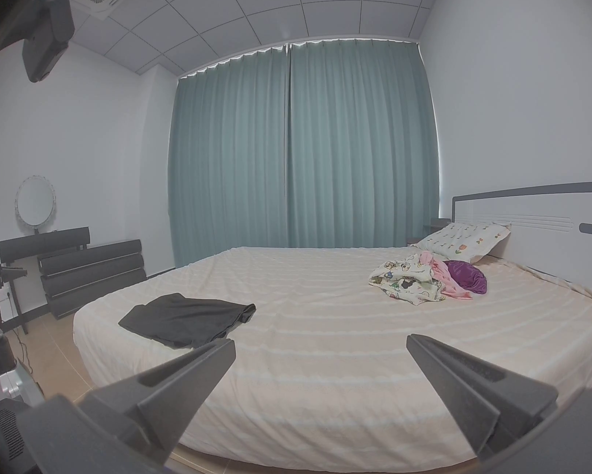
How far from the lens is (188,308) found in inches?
20.08

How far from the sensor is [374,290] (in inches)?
25.34

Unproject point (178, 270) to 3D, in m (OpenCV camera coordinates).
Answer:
(-0.670, 0.183, 0.976)

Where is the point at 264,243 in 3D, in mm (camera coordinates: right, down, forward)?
(-361, 73, 2147)

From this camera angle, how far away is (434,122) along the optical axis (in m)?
1.548

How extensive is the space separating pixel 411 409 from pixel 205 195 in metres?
2.565

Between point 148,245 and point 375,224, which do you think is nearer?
point 375,224

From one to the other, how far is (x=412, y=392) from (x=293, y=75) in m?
2.707

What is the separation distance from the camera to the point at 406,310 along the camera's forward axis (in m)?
0.475

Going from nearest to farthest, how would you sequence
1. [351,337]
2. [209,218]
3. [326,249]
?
[351,337], [326,249], [209,218]

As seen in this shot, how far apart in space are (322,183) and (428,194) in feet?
3.732

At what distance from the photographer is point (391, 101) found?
1636 mm

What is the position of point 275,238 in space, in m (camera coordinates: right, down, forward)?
(-0.227, 0.012, 2.097)

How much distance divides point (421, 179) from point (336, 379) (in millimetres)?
2065

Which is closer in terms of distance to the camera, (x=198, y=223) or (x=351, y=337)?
(x=351, y=337)

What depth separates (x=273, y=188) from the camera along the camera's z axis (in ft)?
6.700

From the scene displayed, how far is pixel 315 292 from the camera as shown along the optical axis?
2.199 ft

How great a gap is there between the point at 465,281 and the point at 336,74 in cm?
235.7

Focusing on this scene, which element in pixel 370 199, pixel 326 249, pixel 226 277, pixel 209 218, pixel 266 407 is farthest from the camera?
pixel 209 218

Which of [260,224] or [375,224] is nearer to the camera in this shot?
[375,224]

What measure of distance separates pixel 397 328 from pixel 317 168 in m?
1.783

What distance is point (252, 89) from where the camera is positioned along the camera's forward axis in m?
1.961

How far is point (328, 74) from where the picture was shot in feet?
5.745
